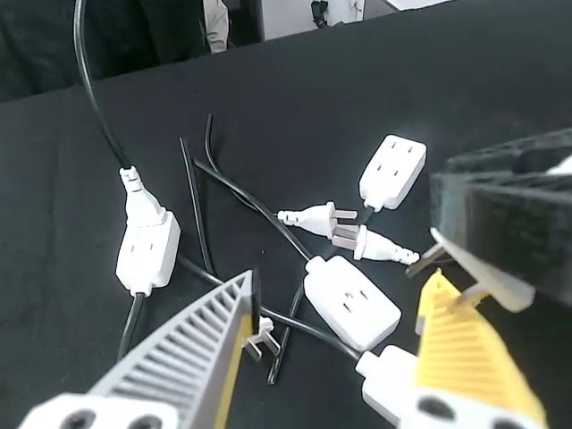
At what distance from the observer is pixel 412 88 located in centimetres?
37.0

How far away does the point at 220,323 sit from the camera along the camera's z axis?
0.101 meters

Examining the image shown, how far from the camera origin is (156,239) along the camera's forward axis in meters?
0.264

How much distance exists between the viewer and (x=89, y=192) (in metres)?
0.342

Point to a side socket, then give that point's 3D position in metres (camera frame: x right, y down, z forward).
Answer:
[147, 252], at (-0.089, 0.024, 0.259)

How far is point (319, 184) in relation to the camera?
1.022 ft

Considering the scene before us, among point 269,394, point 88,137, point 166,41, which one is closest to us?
point 269,394

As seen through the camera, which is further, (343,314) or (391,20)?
(391,20)

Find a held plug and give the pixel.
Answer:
(483, 284)

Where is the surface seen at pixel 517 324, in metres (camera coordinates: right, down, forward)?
(0.125, 0.060, 0.219)

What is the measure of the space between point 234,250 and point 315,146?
11.6 centimetres

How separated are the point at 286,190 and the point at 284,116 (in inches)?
3.53

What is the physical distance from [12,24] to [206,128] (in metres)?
0.314

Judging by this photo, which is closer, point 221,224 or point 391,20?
point 221,224

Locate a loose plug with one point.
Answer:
[308, 216]

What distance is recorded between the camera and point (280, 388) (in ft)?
0.720

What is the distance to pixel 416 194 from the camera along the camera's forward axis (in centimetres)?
29.4

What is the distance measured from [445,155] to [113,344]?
27.1 centimetres

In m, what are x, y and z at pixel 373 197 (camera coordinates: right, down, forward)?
(0.062, -0.012, 0.285)

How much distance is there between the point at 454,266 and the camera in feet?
0.814
